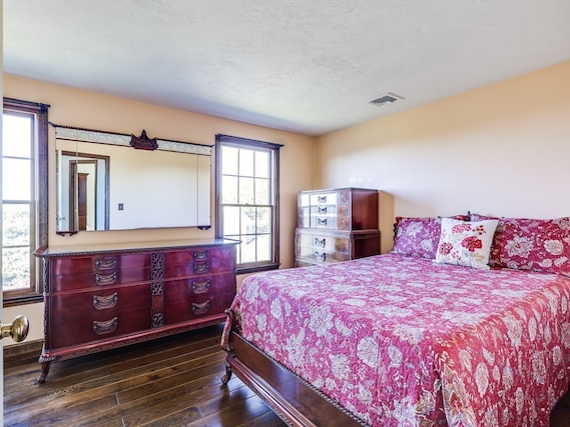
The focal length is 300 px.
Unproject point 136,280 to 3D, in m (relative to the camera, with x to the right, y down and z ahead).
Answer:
(-1.29, 0.58, 2.56)

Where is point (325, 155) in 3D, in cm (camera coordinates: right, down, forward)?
(60, -87, 451)

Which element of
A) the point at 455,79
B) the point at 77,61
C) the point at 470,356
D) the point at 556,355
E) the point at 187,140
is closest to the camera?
the point at 470,356

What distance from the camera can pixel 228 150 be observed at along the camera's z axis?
3826mm

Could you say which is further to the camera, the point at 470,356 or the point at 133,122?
the point at 133,122

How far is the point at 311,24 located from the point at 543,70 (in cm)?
206

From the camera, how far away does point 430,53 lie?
224cm

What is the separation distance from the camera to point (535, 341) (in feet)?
4.99

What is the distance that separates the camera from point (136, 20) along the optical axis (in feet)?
5.99

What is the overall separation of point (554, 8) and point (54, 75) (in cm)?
361

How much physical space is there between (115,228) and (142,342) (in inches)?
44.9

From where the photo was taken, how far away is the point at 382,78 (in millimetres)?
2646

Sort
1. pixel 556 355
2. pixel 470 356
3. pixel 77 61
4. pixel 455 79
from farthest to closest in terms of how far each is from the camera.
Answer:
1. pixel 455 79
2. pixel 77 61
3. pixel 556 355
4. pixel 470 356

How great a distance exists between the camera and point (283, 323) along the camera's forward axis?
172 cm

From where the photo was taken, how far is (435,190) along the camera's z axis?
322 cm

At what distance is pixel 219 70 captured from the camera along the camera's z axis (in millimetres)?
2469

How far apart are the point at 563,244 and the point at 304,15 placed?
2431mm

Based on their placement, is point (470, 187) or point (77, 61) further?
point (470, 187)

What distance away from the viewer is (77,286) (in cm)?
230

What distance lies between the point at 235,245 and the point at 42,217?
5.78 ft

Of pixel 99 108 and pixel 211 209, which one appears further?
pixel 211 209

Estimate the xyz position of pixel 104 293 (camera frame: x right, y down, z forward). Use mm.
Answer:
(-1482, 658, 2414)

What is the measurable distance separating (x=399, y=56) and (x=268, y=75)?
3.41 feet
